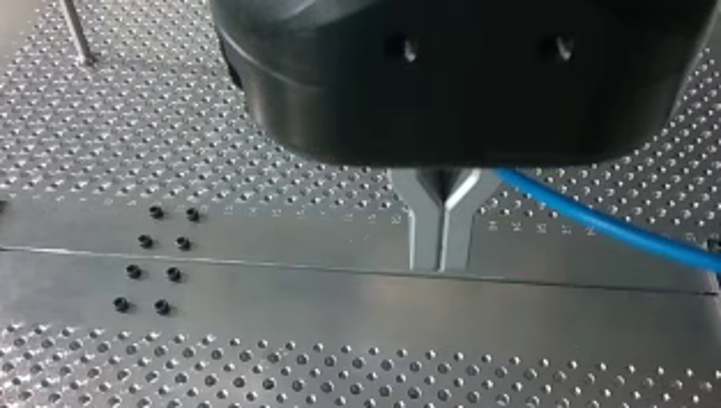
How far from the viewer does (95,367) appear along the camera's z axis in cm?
49.0

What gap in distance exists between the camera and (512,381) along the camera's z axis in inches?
18.82

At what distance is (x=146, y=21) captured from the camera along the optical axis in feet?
2.498

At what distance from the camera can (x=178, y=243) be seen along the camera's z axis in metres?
0.559

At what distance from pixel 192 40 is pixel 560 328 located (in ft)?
1.560

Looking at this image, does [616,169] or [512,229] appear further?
[616,169]

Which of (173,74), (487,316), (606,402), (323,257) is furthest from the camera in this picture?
(173,74)

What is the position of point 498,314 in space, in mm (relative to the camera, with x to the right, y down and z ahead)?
(103, 82, 515)

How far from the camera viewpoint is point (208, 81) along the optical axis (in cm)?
69.7

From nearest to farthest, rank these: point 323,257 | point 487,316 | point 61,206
point 487,316 → point 323,257 → point 61,206

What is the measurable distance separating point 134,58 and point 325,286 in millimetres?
346

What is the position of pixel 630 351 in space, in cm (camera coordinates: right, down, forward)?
(19.3, 10.6, 49.3)

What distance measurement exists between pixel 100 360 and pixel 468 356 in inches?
10.14

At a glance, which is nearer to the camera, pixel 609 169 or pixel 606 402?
pixel 606 402

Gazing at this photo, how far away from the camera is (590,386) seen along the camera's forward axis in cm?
47.5

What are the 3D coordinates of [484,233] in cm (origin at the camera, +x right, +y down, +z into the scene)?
(10.1, 2.4, 56.6)

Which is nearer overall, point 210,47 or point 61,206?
point 61,206

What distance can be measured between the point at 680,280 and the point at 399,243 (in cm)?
22.0

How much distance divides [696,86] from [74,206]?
0.589m

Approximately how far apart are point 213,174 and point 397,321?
8.53 inches

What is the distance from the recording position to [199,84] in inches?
27.28

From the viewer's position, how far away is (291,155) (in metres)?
0.628

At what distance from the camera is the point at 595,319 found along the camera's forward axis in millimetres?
511
